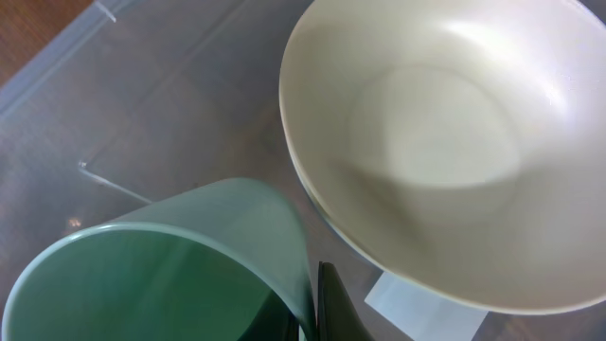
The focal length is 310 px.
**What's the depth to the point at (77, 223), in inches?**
8.8

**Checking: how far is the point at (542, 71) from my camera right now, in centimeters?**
19.9

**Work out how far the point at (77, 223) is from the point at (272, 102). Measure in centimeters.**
17.0

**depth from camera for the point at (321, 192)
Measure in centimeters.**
15.0

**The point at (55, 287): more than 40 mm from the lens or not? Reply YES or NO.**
YES

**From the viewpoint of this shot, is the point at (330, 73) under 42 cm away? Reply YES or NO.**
YES

